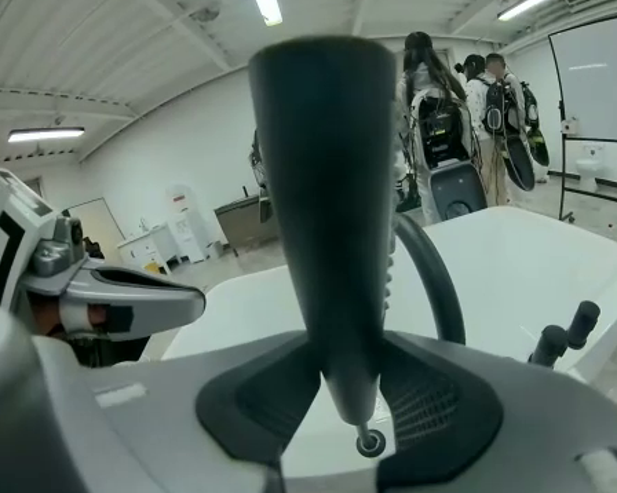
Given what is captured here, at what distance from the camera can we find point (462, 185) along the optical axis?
900 mm

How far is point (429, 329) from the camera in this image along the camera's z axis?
784 millimetres

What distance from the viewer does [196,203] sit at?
3.30 metres

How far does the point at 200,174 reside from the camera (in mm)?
3126

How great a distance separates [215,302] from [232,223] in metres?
2.20

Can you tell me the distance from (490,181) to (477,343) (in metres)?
1.13

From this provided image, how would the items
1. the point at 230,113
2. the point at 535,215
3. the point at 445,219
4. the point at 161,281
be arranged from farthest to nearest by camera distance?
the point at 230,113, the point at 445,219, the point at 535,215, the point at 161,281

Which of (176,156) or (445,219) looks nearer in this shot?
(445,219)

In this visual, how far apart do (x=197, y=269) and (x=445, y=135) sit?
138.83 inches

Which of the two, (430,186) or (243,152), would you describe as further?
(243,152)

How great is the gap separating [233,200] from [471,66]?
336.1 centimetres

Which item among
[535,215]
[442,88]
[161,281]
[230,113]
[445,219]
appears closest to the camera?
[161,281]

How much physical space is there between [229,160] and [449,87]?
3036 mm

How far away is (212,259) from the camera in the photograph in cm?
334.1

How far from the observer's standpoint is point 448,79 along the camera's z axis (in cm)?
72.8

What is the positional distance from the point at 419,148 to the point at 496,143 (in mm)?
713

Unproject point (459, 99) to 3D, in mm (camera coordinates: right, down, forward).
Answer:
(733, -749, 728)

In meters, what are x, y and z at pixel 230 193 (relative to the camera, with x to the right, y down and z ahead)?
(-1.236, -0.810, 3.207)

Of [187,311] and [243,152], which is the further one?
[243,152]

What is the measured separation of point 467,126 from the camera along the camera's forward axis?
2.515ft

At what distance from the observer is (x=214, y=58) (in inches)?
80.20

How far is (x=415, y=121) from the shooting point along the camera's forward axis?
2.797 feet

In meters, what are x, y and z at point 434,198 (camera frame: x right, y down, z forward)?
(0.676, -0.256, 0.974)
